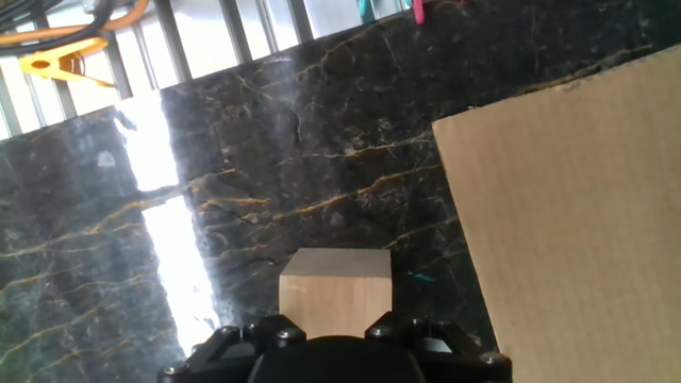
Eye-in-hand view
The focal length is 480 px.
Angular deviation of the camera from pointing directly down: 9°
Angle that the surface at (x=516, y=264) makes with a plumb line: 89°
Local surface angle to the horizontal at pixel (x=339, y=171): 0°
